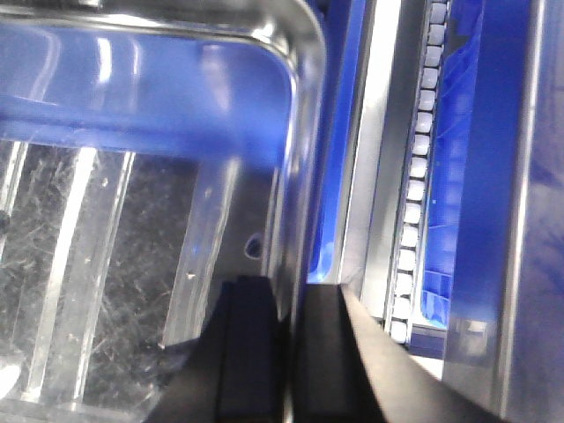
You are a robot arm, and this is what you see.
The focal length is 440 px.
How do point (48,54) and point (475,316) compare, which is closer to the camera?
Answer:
point (475,316)
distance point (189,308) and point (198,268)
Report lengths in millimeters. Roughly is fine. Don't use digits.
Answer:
twenty-one millimetres
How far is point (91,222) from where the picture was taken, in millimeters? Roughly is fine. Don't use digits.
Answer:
two hundred thirty-seven millimetres
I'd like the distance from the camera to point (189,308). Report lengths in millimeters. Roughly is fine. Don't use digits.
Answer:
two hundred twenty-seven millimetres
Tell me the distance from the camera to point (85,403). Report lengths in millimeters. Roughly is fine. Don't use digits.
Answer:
two hundred eighteen millimetres
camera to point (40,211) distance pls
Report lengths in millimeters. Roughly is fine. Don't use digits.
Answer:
two hundred forty millimetres
